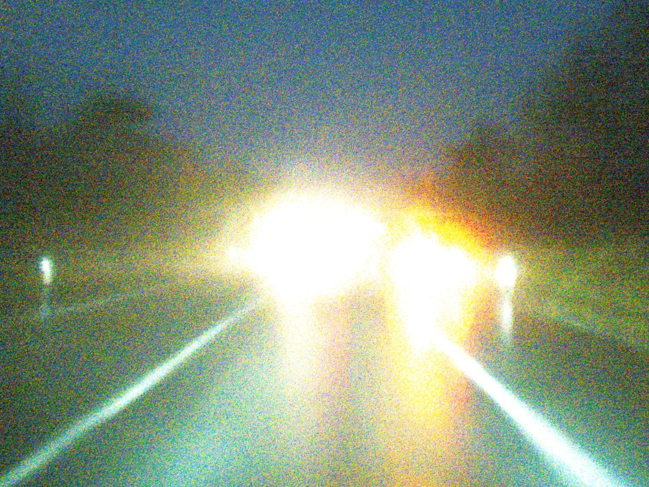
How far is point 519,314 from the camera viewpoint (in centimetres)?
2649

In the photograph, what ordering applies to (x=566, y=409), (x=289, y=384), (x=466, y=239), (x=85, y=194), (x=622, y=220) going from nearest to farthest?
1. (x=566, y=409)
2. (x=289, y=384)
3. (x=466, y=239)
4. (x=622, y=220)
5. (x=85, y=194)

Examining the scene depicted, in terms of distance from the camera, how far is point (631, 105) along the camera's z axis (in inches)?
1023

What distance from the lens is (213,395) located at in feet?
24.4

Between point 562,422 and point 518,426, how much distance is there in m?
0.38

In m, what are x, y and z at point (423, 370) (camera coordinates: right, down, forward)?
(1.22, 1.49, 9.01)

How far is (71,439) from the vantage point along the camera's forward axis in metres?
5.97

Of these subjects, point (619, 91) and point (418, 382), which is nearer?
point (418, 382)

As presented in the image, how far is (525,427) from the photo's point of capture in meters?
6.46

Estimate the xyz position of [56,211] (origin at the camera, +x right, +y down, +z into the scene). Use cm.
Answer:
(-1429, -162, 4014)

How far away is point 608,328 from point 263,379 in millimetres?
9205

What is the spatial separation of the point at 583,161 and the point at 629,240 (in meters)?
4.71

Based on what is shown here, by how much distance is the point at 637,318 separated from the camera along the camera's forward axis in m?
15.8

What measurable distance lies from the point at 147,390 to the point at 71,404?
954 millimetres

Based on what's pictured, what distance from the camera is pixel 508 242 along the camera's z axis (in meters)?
26.7

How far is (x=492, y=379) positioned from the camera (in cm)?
846

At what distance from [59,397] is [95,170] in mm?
43359

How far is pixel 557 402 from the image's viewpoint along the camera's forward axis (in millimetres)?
7224

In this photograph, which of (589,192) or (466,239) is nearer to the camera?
(466,239)

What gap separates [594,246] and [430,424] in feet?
91.2

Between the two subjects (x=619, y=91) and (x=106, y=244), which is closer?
(x=619, y=91)

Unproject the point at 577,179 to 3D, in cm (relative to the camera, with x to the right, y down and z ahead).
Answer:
(1112, -267, 3166)

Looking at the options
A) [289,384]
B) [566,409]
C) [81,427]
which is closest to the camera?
[81,427]
